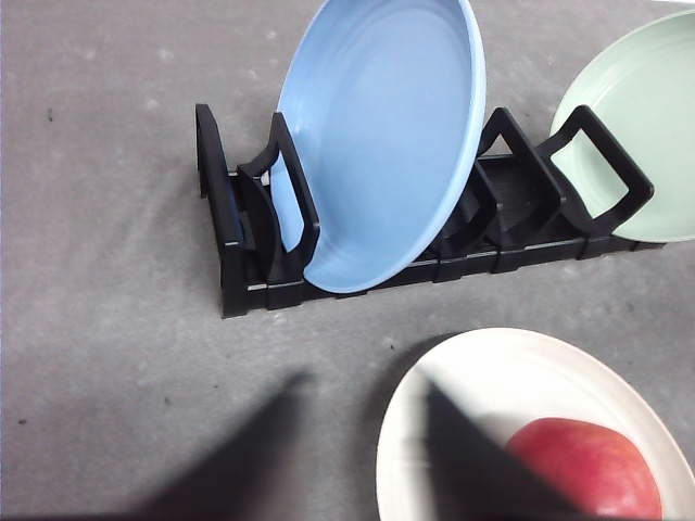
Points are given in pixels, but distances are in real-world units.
- Quick check: how far is the spot at (585, 175) from the spot at (668, 23)?
- roughly 5.6 inches
- camera to the spot at (280, 71) distance pls
- roughly 19.8 inches
- So is the spot at (668, 23) further from the camera than 7 inches, would you say? Answer yes or no.
- yes
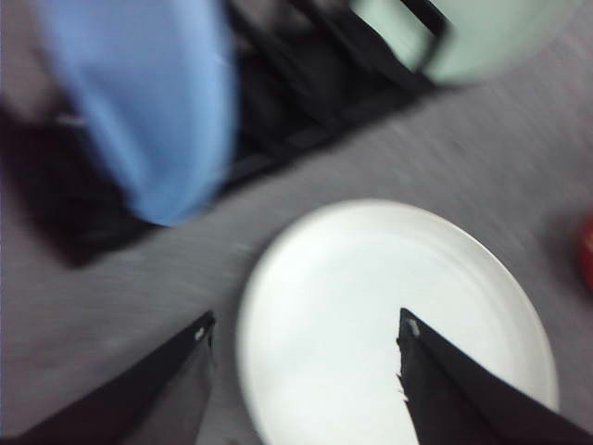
- Quick check: how far is the spot at (469, 425) from the spot at (267, 264)?
- roughly 8.6 inches
- camera to the spot at (6, 57) distance pls
- roughly 14.2 inches
- So is the spot at (469, 425) further from the camera than 6 inches, would you say? Answer yes or no.
- no
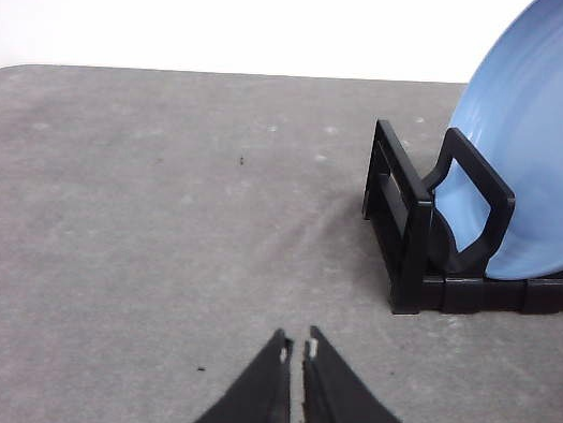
- Quick check: how far is the spot at (413, 318) from the spot at (398, 274)?
- roughly 1.1 inches
- camera to the spot at (468, 218) distance pls
- roughly 13.6 inches
- So is the spot at (398, 274) further from the camera than 30 inches, would you say? Answer yes or no.
- no
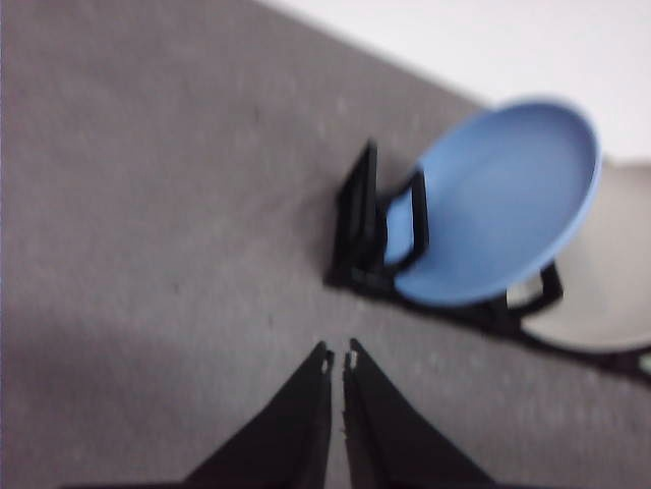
- Quick check: how far is the spot at (133, 222) from the spot at (370, 50)?
- roughly 19.9 inches
- camera to the spot at (491, 302) distance pls
- roughly 17.1 inches
- So is the spot at (166, 341) further from the camera than 5 inches, would you say? Answer yes or no.
- yes
